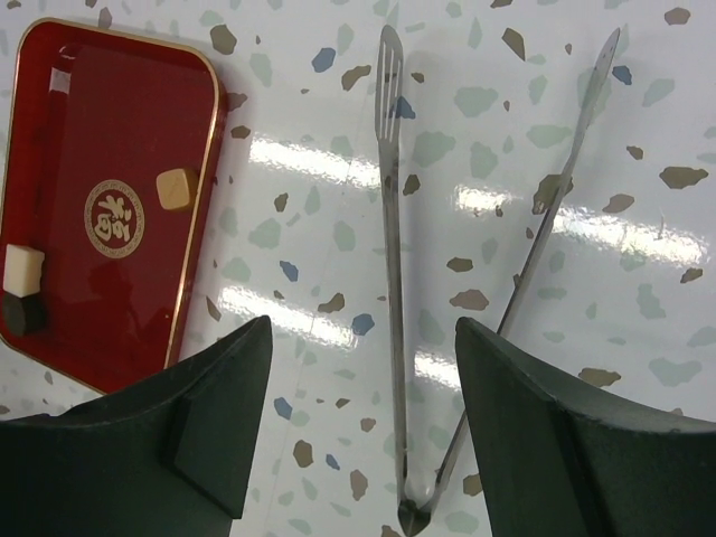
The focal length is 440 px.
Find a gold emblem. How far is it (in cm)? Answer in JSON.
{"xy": [113, 206], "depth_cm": 31.0}
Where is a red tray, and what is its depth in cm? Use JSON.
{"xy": [115, 109], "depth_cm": 30.3}
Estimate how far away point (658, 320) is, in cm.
21.8
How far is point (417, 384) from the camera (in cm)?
25.9
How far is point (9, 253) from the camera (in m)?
0.323
